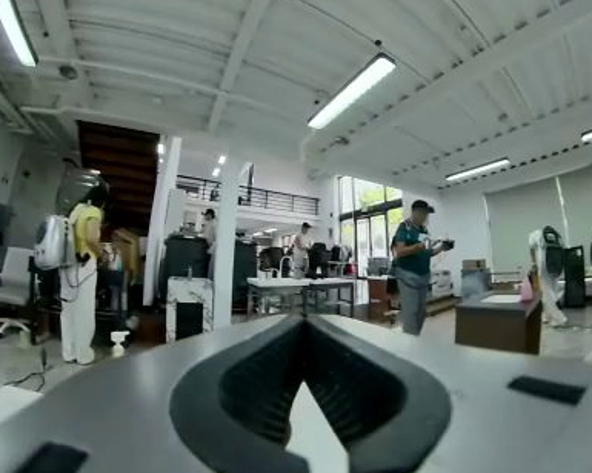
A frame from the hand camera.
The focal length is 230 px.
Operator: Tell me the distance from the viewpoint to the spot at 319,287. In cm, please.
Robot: 334.0
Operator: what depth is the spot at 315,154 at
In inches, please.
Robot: 150.0
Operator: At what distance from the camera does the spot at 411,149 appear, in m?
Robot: 3.610
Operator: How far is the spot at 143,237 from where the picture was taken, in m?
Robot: 2.983
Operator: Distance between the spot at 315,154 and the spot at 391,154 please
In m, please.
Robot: 1.398
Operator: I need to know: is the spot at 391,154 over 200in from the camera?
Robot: no
